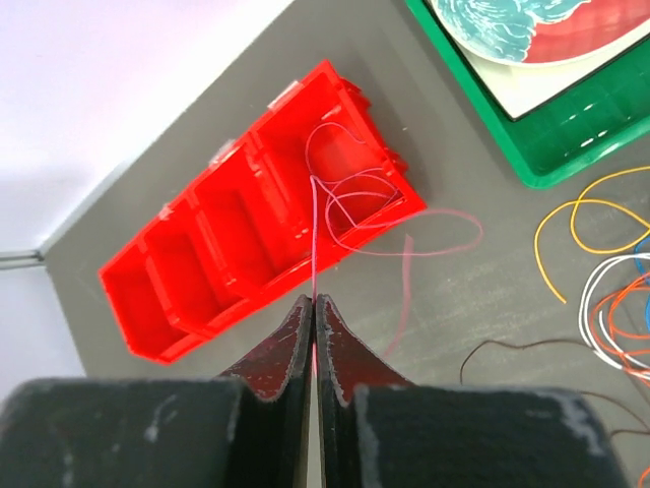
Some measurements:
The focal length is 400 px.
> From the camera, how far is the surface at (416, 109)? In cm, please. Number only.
44.2
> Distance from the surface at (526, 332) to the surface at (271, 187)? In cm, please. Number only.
31.2
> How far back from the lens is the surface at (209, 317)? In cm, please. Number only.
57.9
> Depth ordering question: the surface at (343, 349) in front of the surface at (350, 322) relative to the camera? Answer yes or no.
yes
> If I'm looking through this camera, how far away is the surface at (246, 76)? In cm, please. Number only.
55.2
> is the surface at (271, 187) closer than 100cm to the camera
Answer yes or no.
yes
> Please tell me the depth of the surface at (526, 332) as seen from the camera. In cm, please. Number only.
40.7
